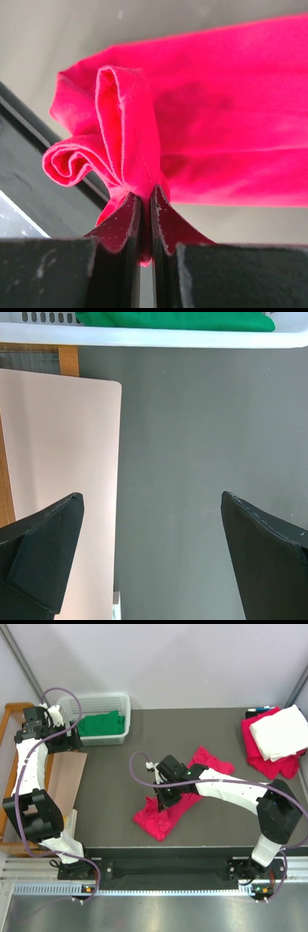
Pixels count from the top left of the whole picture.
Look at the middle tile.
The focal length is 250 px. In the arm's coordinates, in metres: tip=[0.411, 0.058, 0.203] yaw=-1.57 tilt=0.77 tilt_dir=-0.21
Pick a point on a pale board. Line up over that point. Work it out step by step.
Pale board: pixel (50, 472)
Where the gripper would land: (125, 465)
Error right in the picture ≈ -0.086 m
Error up in the picture ≈ -0.001 m
Picture right, in the arm's axes = (cos(yaw), sin(yaw)) = (cos(-1.57), sin(-1.57)) = (0.001, -1.000)
Picture up, in the arm's axes = (-sin(yaw), cos(yaw)) = (1.000, 0.001)
Move = error right × picture right + error up × picture up = -0.086 × (0.001, -1.000) + (-0.001) × (1.000, 0.001) = (-0.001, 0.086) m
New position = tip + move = (0.411, 0.058) + (-0.001, 0.086) = (0.410, 0.144) m
Distance to move = √((-0.001)² + 0.086²) = 0.086 m
Already lined up (within 0.02 m)? 0.086 ≥ 0.02, so no
